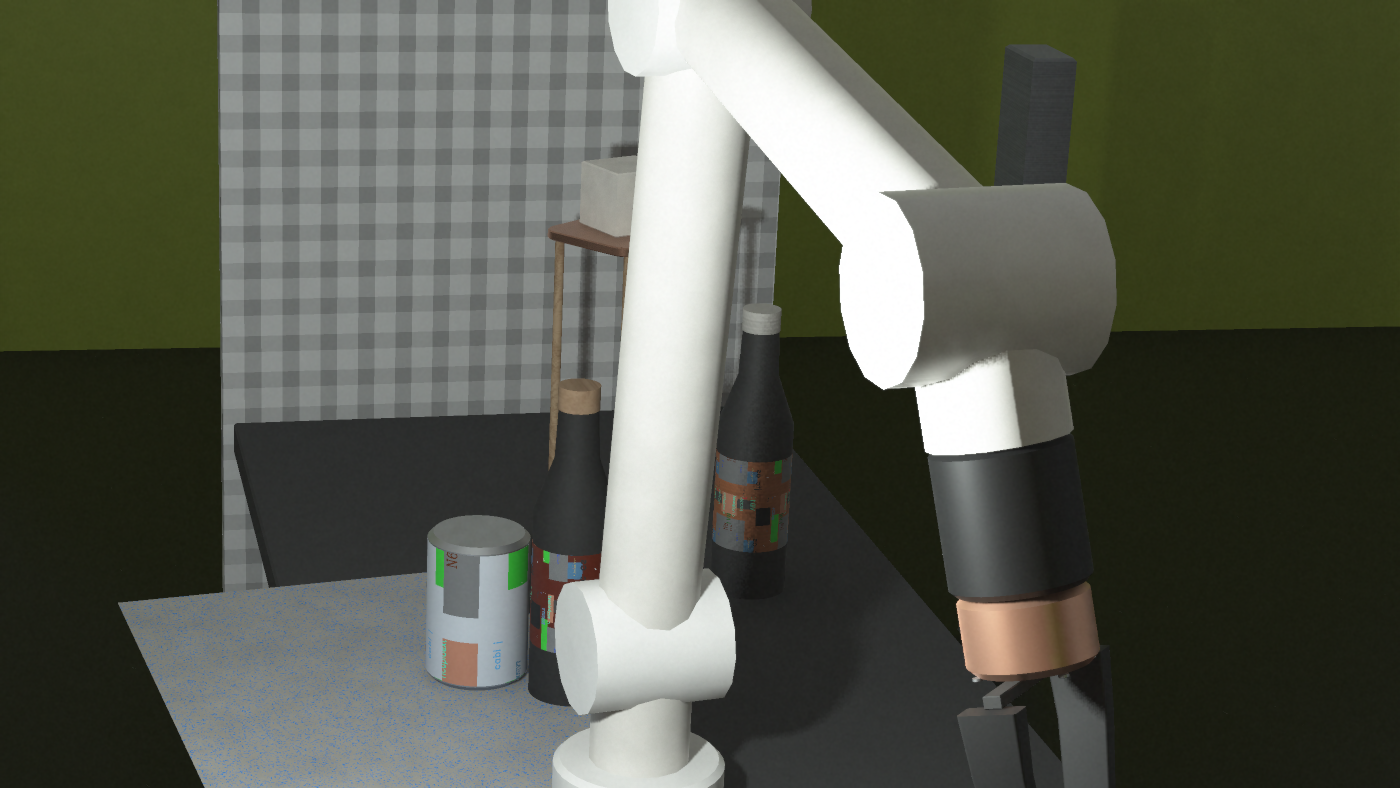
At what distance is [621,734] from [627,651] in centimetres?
6.7

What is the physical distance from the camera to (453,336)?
97.37 inches

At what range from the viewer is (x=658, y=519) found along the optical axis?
1.63 metres

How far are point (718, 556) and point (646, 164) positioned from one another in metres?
0.61

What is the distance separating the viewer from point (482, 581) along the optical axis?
1.87m

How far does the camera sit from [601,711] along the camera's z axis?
5.507 ft

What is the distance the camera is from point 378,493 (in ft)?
7.50

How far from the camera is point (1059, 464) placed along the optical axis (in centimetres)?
115.2

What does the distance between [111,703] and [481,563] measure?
1.55m

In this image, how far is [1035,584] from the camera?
1149 mm

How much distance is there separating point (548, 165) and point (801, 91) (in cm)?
115.0

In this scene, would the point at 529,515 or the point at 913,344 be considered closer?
the point at 913,344

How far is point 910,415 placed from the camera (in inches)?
178.81

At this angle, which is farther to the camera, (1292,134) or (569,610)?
(1292,134)

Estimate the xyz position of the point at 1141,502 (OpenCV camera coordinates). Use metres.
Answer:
(0.697, 0.171, 4.172)

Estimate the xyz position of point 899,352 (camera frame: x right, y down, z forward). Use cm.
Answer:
(8.6, -1.8, 113.8)

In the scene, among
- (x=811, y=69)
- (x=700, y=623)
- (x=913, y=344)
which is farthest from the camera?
(x=700, y=623)

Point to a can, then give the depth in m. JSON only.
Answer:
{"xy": [477, 602], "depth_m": 1.877}
